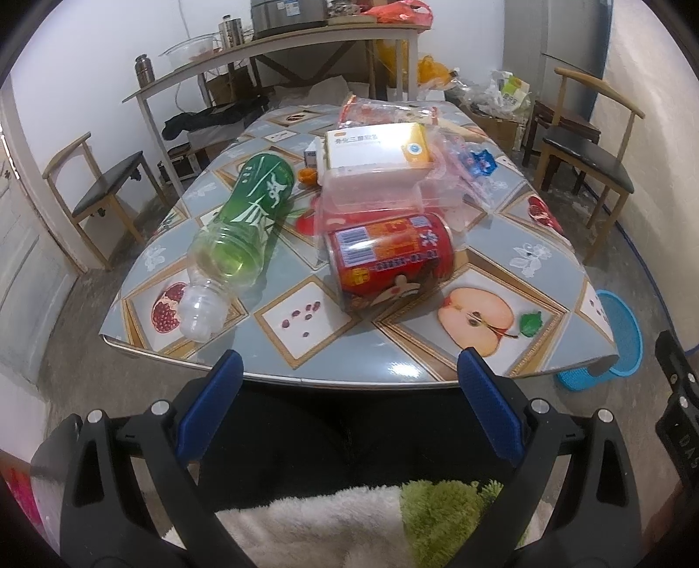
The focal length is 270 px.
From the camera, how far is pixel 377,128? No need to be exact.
Approx. 29 centimeters
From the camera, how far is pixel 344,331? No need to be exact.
Approx. 21 centimeters
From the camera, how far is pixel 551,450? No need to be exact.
Approx. 4 centimeters
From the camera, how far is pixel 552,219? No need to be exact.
Approx. 28 centimeters
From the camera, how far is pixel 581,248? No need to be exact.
Approx. 86 centimeters
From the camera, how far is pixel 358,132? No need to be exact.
Approx. 29 centimeters
